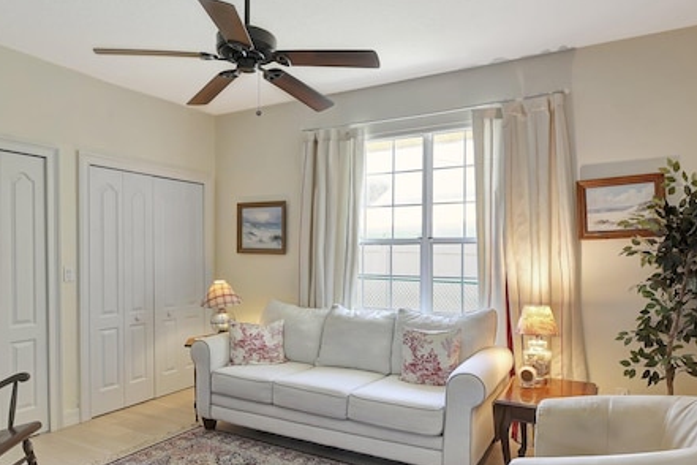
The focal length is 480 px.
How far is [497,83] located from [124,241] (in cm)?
331

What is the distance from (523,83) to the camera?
3.46m

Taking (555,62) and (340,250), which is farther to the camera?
(340,250)

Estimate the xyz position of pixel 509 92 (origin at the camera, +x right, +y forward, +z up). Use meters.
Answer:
(1.18, 3.51, 1.02)

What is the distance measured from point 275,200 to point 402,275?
1.47 m

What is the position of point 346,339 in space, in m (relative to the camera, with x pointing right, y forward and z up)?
(-0.01, 3.61, -0.82)

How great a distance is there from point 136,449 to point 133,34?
2.74 m

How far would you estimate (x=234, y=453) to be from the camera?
3.13 meters

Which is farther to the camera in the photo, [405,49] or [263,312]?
[263,312]

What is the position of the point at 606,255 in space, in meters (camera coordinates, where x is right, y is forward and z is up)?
(1.72, 3.14, -0.16)

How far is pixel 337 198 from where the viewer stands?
13.7 feet

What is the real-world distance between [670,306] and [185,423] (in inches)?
136

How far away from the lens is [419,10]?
9.23 feet

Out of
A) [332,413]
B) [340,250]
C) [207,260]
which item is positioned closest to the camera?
[332,413]

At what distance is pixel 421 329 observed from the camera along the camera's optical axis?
3.32m

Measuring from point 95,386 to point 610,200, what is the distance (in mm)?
4131

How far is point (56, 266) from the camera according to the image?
3.66 m

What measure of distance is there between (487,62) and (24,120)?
338 cm

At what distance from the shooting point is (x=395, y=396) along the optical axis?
9.30 ft

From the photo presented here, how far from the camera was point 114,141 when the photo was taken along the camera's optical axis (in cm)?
411

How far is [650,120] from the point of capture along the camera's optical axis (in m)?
3.06

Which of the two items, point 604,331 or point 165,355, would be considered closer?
point 604,331

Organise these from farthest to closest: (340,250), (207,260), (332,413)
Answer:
(207,260), (340,250), (332,413)
